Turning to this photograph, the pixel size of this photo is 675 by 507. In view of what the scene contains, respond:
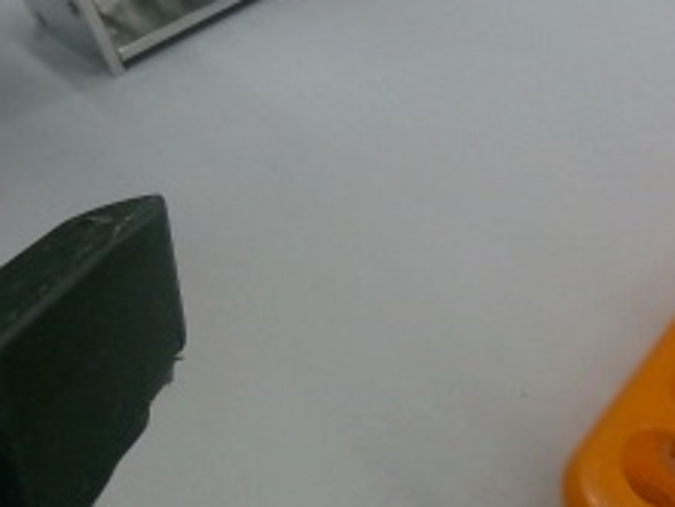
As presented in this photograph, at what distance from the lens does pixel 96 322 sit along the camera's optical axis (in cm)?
7.6

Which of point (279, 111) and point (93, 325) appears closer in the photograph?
point (93, 325)

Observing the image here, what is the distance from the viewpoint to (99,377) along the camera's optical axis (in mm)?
77

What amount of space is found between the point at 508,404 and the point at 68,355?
16.5cm

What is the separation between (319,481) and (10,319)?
0.507 ft

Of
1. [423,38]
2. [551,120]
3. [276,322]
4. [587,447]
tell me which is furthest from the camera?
[423,38]

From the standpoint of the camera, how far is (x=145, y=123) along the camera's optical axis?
0.347m

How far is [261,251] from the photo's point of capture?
0.274 meters

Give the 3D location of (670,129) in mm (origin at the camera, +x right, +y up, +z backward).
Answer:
(151, 56, -280)

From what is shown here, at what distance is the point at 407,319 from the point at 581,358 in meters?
0.062

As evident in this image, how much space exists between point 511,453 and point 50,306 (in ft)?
0.532

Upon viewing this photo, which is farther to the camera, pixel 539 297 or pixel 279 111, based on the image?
pixel 279 111

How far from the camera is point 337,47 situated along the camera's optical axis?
0.368 meters

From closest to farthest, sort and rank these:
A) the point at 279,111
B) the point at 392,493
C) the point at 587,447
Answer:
the point at 587,447, the point at 392,493, the point at 279,111

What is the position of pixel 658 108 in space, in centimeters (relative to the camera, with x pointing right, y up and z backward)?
(15.1, 6.8, -29.1)

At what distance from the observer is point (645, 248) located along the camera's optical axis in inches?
9.40

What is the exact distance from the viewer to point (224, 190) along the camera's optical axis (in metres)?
0.302

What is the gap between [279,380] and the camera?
0.233 m

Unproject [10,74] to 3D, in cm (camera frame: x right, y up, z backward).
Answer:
(-18.1, 10.1, -40.1)

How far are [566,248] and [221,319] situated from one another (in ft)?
0.435

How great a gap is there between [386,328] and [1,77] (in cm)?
28.8

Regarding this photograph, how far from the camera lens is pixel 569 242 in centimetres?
24.8
